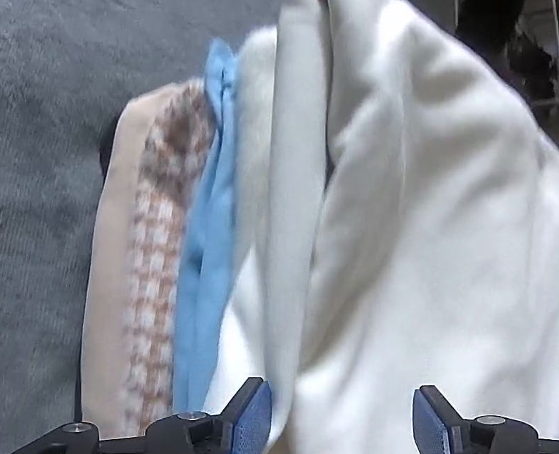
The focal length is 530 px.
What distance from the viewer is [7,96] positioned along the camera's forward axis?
0.807 feet

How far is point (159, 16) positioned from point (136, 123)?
11.0 centimetres

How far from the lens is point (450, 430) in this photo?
0.098m

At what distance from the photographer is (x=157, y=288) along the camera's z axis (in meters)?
0.232

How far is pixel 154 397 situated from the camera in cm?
22.0

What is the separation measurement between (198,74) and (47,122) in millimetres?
115

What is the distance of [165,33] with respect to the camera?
1.059ft

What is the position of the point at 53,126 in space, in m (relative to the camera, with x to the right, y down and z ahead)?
(-0.125, -0.056, 0.266)

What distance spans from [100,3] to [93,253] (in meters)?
0.154

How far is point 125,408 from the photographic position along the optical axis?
0.225 meters

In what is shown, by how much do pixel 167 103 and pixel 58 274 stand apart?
107 mm

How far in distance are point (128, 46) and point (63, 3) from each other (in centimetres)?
5.2

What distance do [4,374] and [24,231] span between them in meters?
0.073

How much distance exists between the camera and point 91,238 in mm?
279

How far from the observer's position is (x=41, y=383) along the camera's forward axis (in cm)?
24.7

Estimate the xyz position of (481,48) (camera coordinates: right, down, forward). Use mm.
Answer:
(298, -277, 725)

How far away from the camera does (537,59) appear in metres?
1.110

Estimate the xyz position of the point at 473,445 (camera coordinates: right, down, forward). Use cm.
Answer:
(3.8, 4.3, 9.2)
